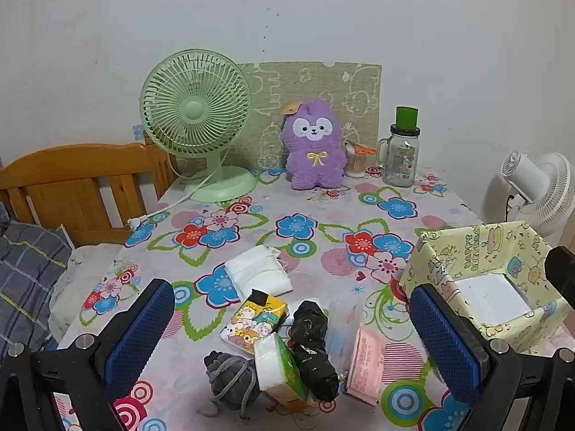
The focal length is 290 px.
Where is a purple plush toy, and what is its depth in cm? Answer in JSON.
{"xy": [313, 150], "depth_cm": 62.7}
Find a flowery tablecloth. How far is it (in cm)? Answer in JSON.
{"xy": [385, 210], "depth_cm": 55.6}
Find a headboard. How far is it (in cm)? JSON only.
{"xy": [75, 187], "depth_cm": 73.7}
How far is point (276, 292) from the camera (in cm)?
35.4
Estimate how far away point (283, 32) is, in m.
0.613
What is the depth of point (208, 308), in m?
0.343
